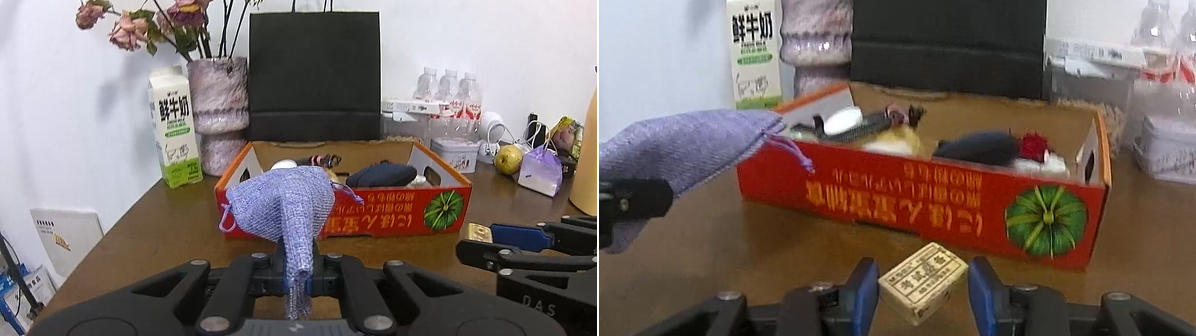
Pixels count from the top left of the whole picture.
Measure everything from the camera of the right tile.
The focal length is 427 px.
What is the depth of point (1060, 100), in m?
0.507
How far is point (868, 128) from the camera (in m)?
0.395
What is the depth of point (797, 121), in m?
0.460
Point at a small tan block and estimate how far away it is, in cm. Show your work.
Pixel: (923, 281)
Opposite edges: (906, 258), (944, 303)
Apparent span = √((944 - 906)² + (303 - 258)²) = 59 px
Physical span ≈ 2.1 cm
Depth = focal length · physical span / apparent span = 427 · 2.1 / 59 = 15.2 cm
